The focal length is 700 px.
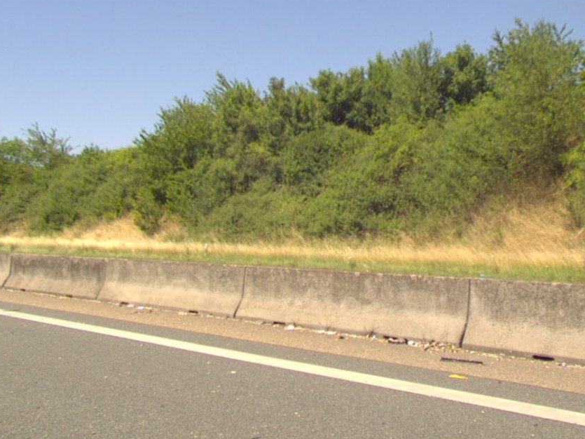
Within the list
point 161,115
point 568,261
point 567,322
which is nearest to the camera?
point 567,322

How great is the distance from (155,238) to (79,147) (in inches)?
1087

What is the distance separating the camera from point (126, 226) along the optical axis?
53.6 m

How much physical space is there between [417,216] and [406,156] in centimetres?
415

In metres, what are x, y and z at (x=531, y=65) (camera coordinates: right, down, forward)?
(11.81, -7.39, 33.90)

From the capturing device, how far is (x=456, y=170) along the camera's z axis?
35.0m

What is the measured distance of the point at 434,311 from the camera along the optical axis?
834 cm

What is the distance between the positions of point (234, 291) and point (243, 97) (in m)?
41.0

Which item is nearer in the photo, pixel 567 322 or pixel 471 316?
pixel 567 322

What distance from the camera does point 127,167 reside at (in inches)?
2284

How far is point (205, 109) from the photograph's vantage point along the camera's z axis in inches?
2114

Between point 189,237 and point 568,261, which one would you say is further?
point 189,237

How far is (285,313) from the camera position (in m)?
10.0

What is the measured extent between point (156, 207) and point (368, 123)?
51.5 feet

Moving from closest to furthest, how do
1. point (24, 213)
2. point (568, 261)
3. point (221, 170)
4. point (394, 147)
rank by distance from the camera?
point (568, 261), point (394, 147), point (221, 170), point (24, 213)

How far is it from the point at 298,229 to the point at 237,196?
6868mm

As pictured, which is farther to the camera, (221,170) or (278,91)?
(278,91)

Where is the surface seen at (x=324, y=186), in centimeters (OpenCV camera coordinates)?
(191, -189, 4196)

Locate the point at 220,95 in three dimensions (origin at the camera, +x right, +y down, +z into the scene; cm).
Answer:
(-618, -1044, 6060)

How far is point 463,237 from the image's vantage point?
32.9 m

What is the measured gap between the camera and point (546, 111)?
3341 cm

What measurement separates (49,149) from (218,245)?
3480 centimetres

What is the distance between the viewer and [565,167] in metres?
33.9
